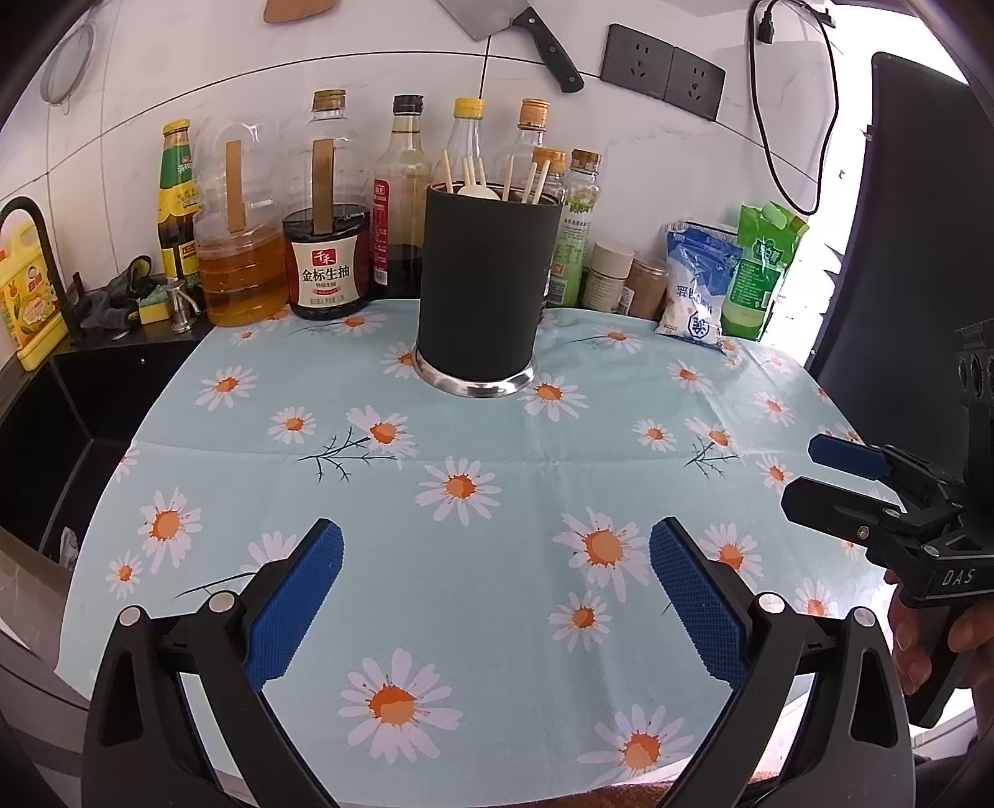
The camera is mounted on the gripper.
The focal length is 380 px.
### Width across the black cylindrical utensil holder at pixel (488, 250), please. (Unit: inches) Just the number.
3.9

